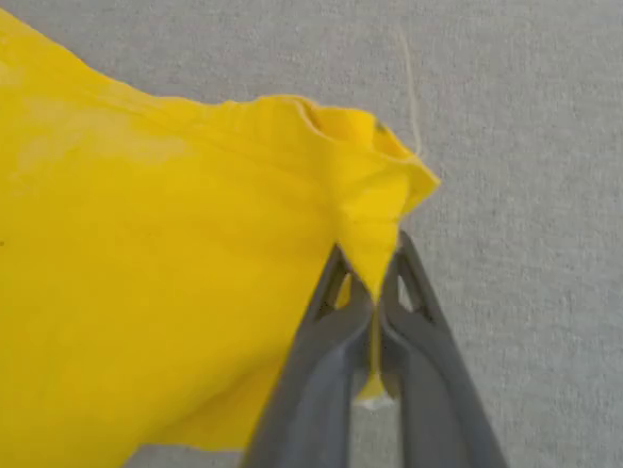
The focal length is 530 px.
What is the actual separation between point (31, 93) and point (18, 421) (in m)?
0.146

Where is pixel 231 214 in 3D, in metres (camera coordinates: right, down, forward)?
(-0.030, -0.008, 0.209)

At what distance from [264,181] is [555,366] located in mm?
134

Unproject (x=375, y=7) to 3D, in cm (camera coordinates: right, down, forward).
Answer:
(3.4, -11.8, 26.4)

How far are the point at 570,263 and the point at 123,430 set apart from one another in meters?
0.183

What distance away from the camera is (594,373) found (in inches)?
7.82

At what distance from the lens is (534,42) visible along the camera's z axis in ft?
0.819

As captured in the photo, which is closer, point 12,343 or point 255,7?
point 12,343

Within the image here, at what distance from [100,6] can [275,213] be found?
0.163m

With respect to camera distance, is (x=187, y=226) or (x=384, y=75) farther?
(x=384, y=75)

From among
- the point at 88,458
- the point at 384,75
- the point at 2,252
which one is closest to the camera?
the point at 88,458

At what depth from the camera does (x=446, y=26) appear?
0.257 m

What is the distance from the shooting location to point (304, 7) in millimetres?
266

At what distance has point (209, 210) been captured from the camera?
212 mm

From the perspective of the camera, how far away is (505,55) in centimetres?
24.7

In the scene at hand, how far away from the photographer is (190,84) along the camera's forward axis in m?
0.251

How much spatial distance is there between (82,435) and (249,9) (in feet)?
0.675

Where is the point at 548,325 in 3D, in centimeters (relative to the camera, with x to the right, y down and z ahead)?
(9.5, 3.6, 20.5)

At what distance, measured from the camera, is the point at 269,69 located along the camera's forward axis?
0.827 ft

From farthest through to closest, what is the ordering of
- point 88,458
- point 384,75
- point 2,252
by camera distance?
point 384,75 > point 2,252 > point 88,458

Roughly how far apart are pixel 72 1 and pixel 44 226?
0.433 ft

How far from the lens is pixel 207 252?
0.681ft
